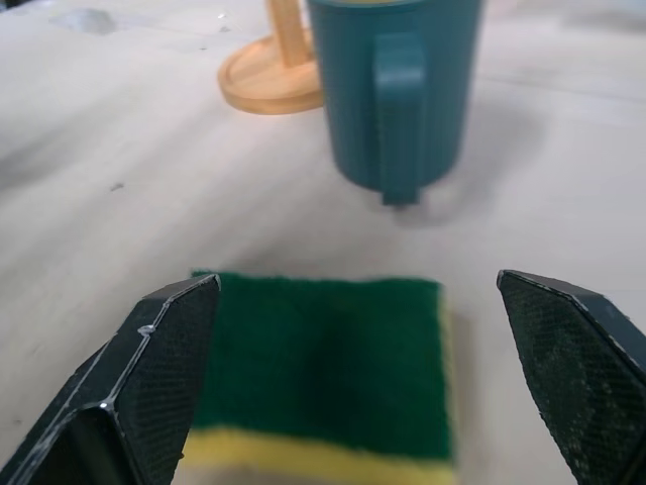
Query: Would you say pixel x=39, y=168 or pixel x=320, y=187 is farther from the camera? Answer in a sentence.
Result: My answer is pixel x=39, y=168.
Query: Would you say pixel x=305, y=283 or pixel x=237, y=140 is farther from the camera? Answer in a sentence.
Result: My answer is pixel x=237, y=140.
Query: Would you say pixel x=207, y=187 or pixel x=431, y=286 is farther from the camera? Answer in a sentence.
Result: My answer is pixel x=207, y=187.
